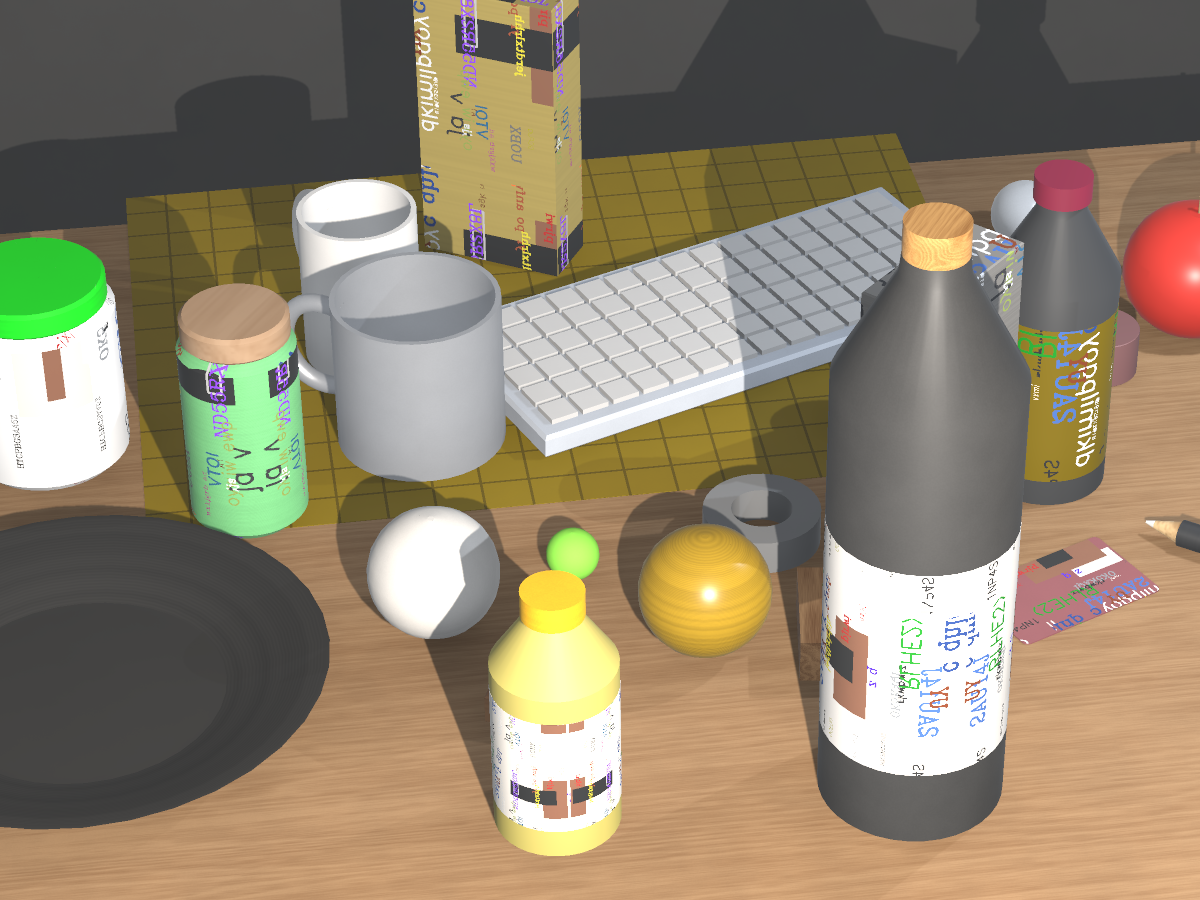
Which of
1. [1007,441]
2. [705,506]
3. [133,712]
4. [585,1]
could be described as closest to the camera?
[1007,441]

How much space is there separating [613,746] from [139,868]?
0.227m

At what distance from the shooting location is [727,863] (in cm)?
159.6

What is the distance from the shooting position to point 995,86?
7.998 feet

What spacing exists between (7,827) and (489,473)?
0.357 m

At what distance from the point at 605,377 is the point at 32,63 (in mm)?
622

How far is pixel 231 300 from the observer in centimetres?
176.3

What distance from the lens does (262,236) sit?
205.2 cm

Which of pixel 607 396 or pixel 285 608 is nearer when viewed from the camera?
pixel 285 608

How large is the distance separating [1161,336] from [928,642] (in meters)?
0.472

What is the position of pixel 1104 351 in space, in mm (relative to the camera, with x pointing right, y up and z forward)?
(260, 51, 1778)

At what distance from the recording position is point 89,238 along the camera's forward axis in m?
2.053

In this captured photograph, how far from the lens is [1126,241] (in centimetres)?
203.6

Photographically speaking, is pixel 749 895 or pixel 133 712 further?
pixel 133 712

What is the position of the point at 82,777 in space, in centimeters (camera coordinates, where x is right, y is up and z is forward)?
(-24.7, -15.6, 164.5)

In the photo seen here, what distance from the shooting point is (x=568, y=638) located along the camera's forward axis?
1.549m

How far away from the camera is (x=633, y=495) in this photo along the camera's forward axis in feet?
6.016

